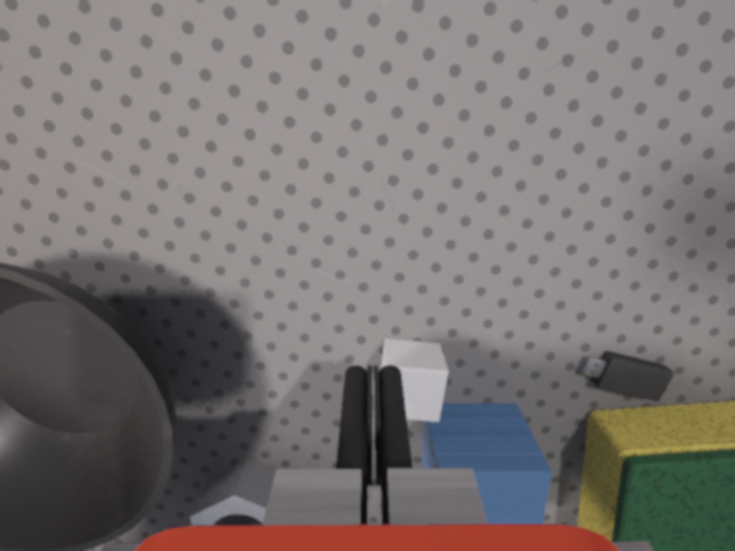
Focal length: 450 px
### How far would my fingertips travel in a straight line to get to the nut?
88mm.

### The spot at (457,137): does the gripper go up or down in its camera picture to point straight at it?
Up.

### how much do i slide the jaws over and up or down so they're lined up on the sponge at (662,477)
103mm right / 42mm down.

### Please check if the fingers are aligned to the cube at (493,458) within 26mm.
No.

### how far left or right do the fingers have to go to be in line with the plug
101mm right.

